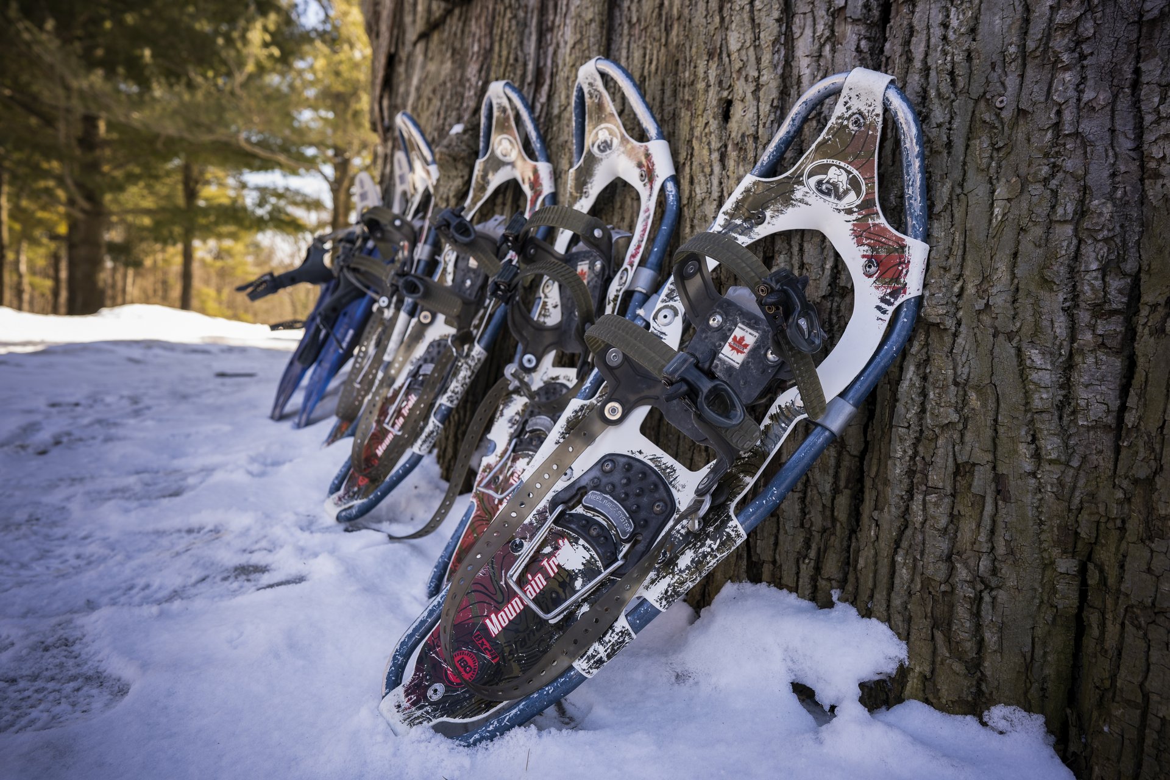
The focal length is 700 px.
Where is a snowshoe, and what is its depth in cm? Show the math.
Location: (713, 392)
Edge pixels: (441, 729), (914, 116)
Apparent span = √((914 − 441)² + (729 − 116)²) = 774 px
Real span ≈ 63.4 cm
Distance = focal length × real span ÷ apparent span = 700 × 63.4 ÷ 774 = 57.3 cm
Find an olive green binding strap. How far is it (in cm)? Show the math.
Location: (751, 281)
Edge pixels: (707, 234), (824, 412)
Apparent span = √((824 − 707)² + (412 − 234)²) = 213 px
Real span ≈ 16.7 cm
Distance = focal length × real span ÷ apparent span = 700 × 16.7 ÷ 213 = 54.9 cm
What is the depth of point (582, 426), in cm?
59.4
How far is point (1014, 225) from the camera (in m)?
0.533
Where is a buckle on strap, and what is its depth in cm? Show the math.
Location: (790, 309)
Edge pixels: (769, 274), (816, 351)
Apparent span = √((816 − 769)² + (351 − 274)²) = 90 px
Real span ≈ 6.8 cm
Distance = focal length × real span ÷ apparent span = 700 × 6.8 ÷ 90 = 52.9 cm
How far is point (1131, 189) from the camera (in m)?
0.500
